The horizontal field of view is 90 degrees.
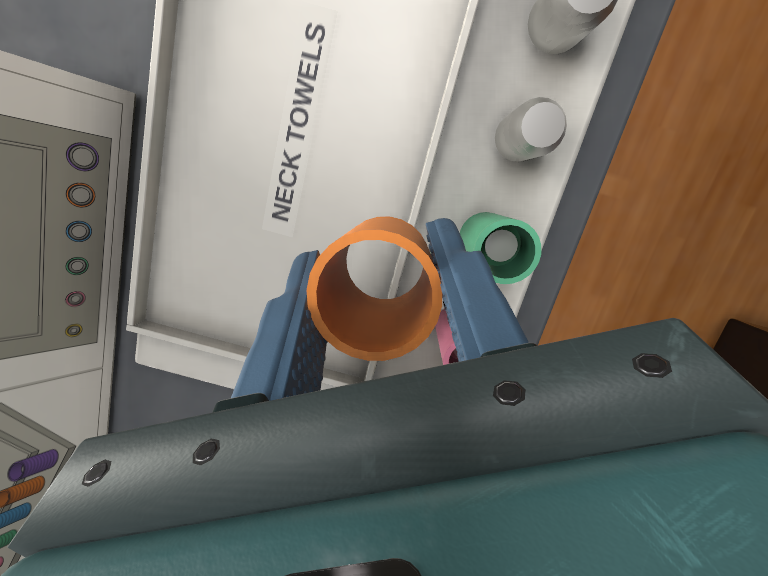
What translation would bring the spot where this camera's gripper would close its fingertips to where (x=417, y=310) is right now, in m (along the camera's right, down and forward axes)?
(0.015, 0.021, -0.011)

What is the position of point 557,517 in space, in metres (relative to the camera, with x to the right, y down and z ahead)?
(0.019, 0.026, 0.043)

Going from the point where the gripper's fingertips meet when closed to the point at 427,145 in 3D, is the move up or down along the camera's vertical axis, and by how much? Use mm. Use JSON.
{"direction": "up", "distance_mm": 79}

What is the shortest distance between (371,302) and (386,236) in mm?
65

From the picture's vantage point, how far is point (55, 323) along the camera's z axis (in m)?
0.269

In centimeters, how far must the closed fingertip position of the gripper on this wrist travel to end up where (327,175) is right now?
12.3

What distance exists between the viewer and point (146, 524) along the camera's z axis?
0.183 ft

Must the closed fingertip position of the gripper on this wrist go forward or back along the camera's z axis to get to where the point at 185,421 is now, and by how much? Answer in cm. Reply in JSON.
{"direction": "back", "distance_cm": 8.1}

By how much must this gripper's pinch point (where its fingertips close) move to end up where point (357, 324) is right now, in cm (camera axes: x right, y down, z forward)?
(-0.7, 2.6, -1.1)

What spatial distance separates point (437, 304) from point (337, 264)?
0.052 meters

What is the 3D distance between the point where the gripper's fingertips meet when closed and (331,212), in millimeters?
118

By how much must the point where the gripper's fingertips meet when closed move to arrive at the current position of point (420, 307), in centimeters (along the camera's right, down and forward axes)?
(1.6, 1.9, -1.3)

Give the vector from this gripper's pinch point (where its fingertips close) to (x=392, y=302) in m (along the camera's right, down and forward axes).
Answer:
(0.006, 0.019, 0.022)

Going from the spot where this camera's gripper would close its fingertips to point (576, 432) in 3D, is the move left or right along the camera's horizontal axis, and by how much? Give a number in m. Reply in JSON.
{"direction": "right", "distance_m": 0.028}

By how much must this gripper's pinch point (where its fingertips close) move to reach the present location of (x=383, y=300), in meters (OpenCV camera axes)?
(0.002, 0.018, 0.027)

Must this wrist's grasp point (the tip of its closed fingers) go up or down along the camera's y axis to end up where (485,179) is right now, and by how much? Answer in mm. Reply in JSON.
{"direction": "up", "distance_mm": 58}

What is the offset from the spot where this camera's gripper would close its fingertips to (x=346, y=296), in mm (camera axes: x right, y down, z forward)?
(-13, 16, 6)

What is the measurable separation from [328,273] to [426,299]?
0.036 m

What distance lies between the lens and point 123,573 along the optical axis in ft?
0.163

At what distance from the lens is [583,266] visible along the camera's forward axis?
104.7 centimetres
